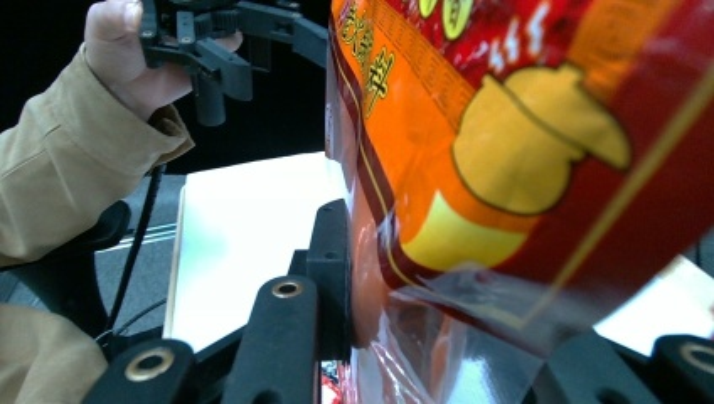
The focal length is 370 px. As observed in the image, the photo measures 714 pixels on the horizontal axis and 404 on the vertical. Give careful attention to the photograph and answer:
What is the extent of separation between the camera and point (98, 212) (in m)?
0.408

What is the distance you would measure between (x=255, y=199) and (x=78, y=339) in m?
0.243

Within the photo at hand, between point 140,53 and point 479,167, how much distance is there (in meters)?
0.334

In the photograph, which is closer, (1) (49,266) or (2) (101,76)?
(2) (101,76)

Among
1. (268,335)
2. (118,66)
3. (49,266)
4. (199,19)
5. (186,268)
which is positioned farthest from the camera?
(49,266)

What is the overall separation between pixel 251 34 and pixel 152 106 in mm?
127

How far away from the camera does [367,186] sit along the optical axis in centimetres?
7.7

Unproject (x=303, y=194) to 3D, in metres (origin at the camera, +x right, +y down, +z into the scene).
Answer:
(-0.073, -0.010, 0.510)

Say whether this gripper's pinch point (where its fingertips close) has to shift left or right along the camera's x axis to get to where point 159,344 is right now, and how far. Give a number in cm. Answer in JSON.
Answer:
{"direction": "left", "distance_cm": 4.2}

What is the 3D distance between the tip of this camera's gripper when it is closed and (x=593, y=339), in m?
0.062

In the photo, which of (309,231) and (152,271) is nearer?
(309,231)

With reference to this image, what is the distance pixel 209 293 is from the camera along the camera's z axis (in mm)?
390

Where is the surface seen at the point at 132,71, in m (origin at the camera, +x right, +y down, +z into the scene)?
(-0.189, -0.110, 0.307)

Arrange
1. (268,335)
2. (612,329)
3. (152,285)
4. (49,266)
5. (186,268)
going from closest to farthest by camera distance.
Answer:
(268,335) → (612,329) → (186,268) → (49,266) → (152,285)

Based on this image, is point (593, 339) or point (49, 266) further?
point (49, 266)

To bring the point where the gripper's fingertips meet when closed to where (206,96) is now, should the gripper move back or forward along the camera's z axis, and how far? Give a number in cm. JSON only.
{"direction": "forward", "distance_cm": 20.9}

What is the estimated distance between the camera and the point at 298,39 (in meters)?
0.287

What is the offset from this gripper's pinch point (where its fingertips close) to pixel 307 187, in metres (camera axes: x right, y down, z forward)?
(-0.079, -0.027, 0.410)

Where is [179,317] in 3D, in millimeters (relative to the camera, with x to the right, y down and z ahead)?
(-180, 118, 371)

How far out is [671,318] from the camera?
355mm

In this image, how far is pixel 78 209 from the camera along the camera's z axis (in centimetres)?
39.0

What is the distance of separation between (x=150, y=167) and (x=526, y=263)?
43.0cm

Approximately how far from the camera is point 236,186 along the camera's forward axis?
0.527 meters

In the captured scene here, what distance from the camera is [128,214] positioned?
49.3 centimetres

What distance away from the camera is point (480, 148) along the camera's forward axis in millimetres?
43

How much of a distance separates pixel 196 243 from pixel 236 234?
0.159 ft

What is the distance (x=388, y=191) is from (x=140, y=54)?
0.315 meters
